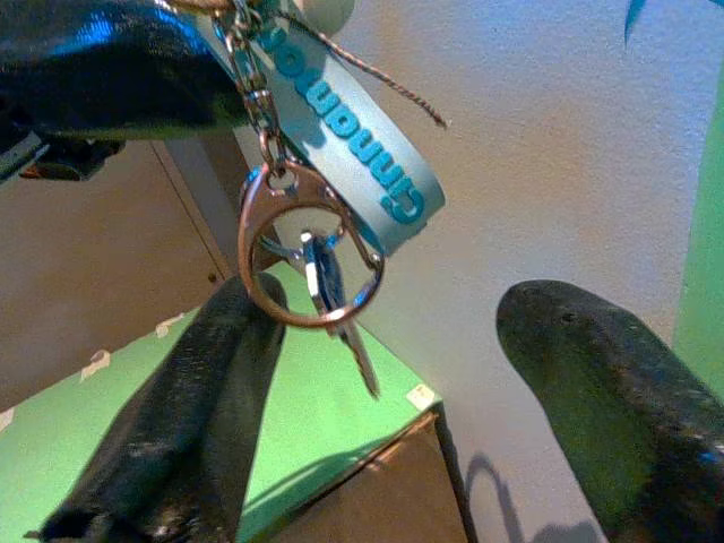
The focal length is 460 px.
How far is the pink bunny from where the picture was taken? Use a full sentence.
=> I'd need a view that shows the pink bunny, and this one doesn't.
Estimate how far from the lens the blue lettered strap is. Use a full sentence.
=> The blue lettered strap has a depth from the camera of 8 centimeters.
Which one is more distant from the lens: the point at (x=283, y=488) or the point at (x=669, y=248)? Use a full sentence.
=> As for the point at (x=283, y=488) and the point at (x=669, y=248), the farther away is the point at (x=283, y=488).
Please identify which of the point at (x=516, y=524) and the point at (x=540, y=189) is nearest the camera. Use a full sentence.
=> In the comparison between the point at (x=516, y=524) and the point at (x=540, y=189), the closer to the camera is the point at (x=540, y=189).
